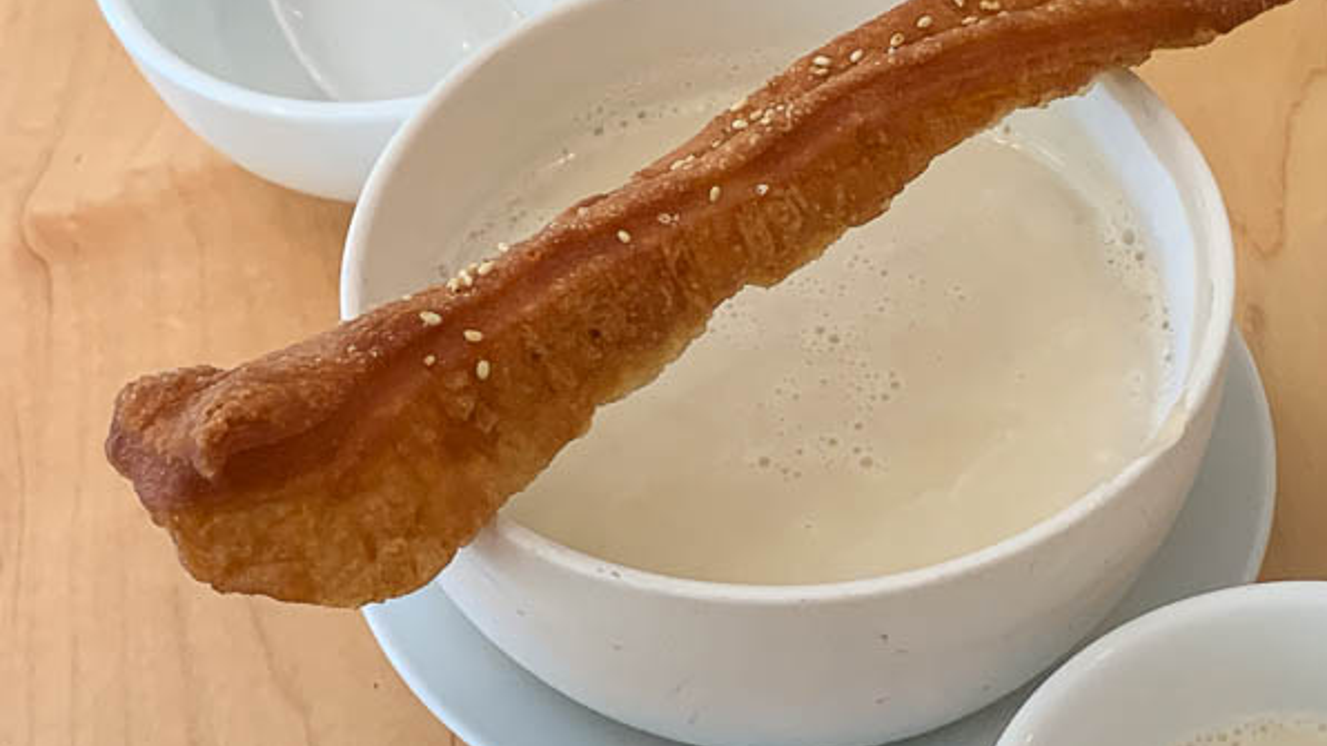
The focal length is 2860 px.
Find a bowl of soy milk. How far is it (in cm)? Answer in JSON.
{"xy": [836, 384], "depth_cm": 53.0}
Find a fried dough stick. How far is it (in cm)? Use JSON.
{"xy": [684, 241], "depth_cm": 48.4}
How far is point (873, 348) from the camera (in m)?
0.537
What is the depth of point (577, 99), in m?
0.567
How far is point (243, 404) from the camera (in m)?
0.446
